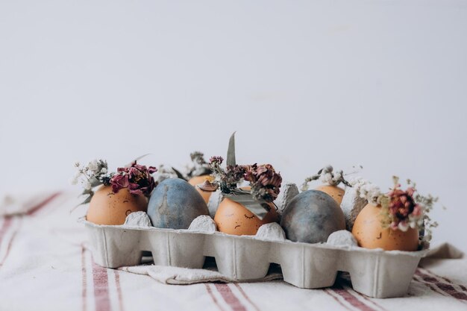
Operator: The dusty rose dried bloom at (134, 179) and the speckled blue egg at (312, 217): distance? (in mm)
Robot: Just about 151 mm.
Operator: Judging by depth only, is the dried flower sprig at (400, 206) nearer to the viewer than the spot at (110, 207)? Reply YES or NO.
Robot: YES
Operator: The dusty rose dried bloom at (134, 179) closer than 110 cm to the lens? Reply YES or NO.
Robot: YES
